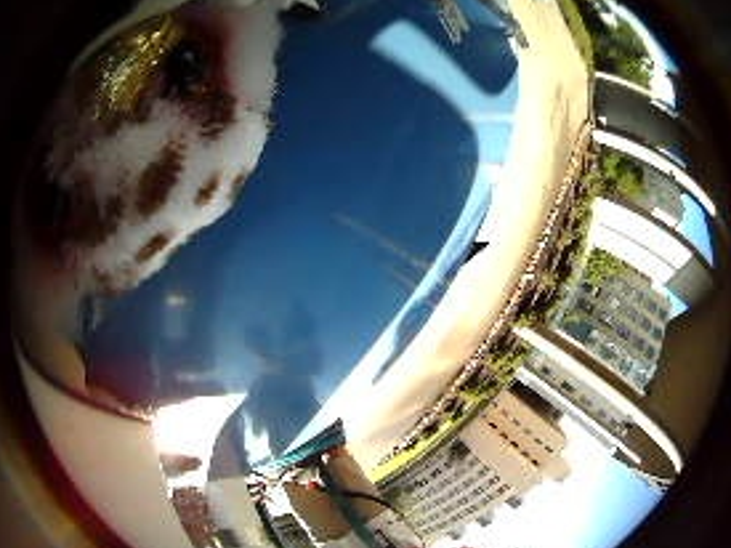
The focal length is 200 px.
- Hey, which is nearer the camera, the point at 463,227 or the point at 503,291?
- the point at 463,227
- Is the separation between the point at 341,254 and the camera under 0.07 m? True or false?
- false
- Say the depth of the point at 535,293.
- 3.86 m
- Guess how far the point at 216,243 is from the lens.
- 0.07 m
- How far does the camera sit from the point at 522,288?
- 3.22 m
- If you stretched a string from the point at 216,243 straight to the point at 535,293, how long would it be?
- 5.64 m
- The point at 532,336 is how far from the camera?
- 3.64 m
